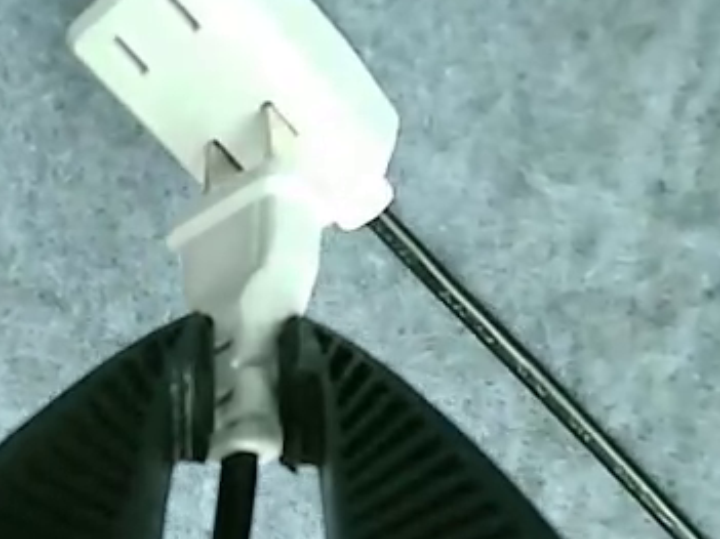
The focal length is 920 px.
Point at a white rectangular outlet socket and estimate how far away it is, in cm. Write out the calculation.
Position in the image: (204, 35)
Edge pixels: (178, 159), (327, 21)
Size in the image = √((327 - 178)² + (159 - 21)²) = 203 px
Actual size ≈ 3.2 cm
Depth = focal length × actual size / size in the image = 920 × 3.2 / 203 = 14.5 cm
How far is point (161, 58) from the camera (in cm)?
13.8
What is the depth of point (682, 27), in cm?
13.9
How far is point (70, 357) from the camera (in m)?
0.198
